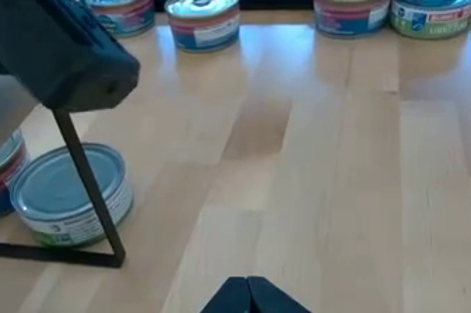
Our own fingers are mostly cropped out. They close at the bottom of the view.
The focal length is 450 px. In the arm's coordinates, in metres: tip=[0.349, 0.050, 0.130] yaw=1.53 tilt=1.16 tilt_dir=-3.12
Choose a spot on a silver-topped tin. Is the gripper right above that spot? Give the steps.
Silver-topped tin: at (71, 194)
Going straight down, the gripper lands: below the image
Offset right in the image ≈ -0.119 m
Offset up in the image ≈ 0.176 m
Image right, in the arm's axes = (cos(yaw), sin(yaw)) = (cos(1.53), sin(1.53)) = (0.041, 0.999)
Image up, in the arm's axes = (-sin(yaw), cos(yaw)) = (-0.999, 0.041)
Move = offset right × image right + offset up × image up = -0.119 × (0.041, 0.999) + 0.176 × (-0.999, 0.041) = (-0.181, -0.112) m
Goal = tip + move = (0.349, 0.050) + (-0.181, -0.112) = (0.168, -0.062) m
Length of the move = √((-0.181)² + (-0.112)²) = 0.213 m
Lined up (within 0.02 m)? 0.213 ≥ 0.02, so no
